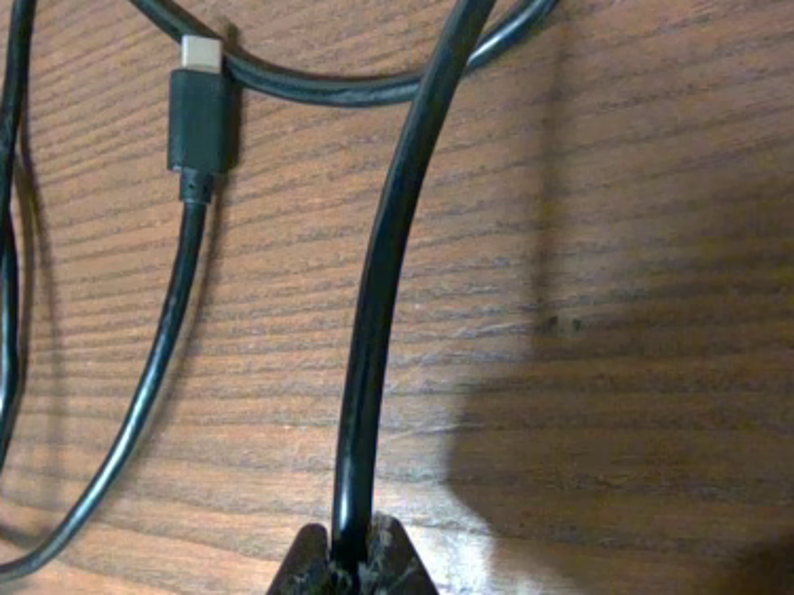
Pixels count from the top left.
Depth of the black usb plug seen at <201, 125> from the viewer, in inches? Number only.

5.5

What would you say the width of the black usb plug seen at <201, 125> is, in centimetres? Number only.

1.4

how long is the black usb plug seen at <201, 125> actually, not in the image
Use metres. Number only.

0.033

